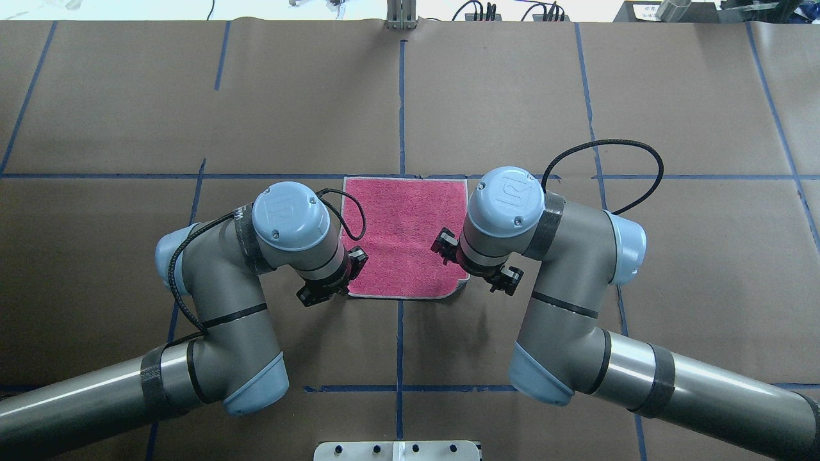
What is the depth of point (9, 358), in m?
0.76
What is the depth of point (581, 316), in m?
0.48
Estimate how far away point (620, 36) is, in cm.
102.7
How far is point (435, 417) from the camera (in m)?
0.74
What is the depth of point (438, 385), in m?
0.76
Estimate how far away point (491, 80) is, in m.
0.98
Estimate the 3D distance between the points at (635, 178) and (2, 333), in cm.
120.0
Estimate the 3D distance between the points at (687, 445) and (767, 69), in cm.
83.4
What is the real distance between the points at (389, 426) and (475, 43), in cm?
82.1
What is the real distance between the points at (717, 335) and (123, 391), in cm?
90.2
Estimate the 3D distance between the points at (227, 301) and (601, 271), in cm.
40.8
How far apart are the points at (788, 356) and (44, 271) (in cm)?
134.5
